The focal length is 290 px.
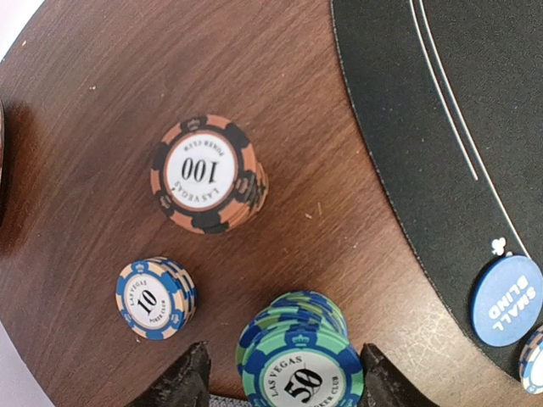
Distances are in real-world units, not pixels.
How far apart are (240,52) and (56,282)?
191 mm

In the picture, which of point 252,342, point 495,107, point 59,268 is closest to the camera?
point 252,342

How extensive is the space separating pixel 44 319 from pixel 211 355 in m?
0.14

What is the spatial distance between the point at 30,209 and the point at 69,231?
55 millimetres

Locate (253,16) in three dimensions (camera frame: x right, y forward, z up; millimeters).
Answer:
(-15, 135, 110)

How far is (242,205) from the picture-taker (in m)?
0.09

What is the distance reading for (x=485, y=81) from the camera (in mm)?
114

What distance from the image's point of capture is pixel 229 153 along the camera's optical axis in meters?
0.09

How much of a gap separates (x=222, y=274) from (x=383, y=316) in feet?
0.26

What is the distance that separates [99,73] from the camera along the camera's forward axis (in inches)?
5.94

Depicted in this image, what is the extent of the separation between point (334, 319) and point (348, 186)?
0.06m

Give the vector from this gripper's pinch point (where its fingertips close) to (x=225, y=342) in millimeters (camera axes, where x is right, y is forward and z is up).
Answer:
(-29, 41, -14)

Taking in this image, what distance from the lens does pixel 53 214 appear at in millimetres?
154

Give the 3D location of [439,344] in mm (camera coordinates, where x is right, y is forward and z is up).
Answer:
(81, 118, -67)

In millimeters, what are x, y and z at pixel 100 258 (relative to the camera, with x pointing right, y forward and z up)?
(-107, 146, -28)

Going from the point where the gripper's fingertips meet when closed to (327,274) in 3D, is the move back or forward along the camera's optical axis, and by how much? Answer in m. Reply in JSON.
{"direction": "forward", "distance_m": 0.034}

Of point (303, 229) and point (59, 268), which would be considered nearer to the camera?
point (303, 229)

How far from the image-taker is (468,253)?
0.12 meters

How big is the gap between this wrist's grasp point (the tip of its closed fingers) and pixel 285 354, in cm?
1.4

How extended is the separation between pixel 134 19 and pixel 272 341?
209 millimetres

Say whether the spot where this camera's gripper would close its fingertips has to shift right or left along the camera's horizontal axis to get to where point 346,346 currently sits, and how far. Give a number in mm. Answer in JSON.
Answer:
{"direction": "right", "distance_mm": 20}

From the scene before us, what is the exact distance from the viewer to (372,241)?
0.409 feet

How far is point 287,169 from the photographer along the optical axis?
5.16 inches

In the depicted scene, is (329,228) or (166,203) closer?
(166,203)

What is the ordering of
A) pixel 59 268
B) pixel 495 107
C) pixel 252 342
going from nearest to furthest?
pixel 252 342, pixel 495 107, pixel 59 268

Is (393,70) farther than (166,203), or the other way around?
(393,70)

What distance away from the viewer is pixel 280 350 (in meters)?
0.08
